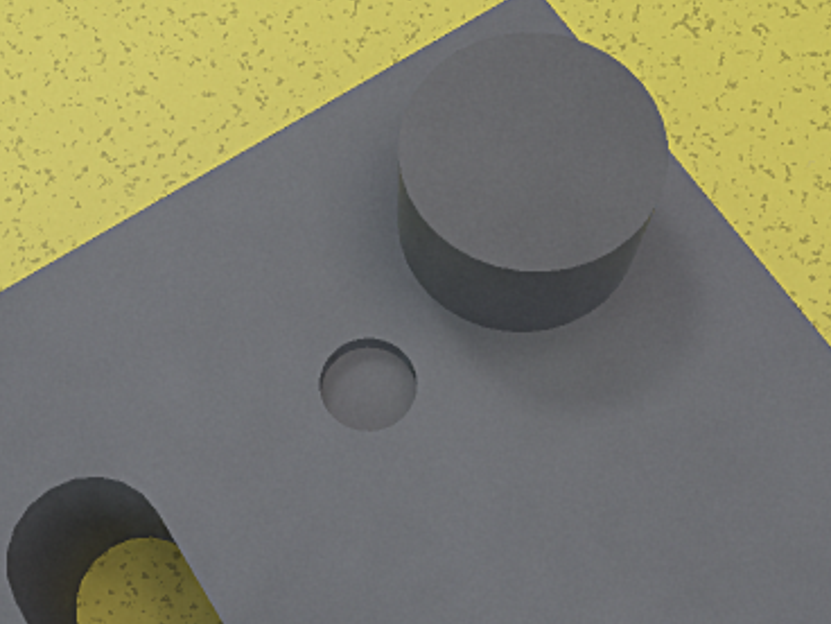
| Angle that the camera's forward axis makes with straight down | 21 deg |
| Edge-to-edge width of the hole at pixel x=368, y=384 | 1.8 cm |
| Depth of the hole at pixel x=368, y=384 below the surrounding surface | 0.5 cm |
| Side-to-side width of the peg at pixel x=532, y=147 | 4.6 cm |
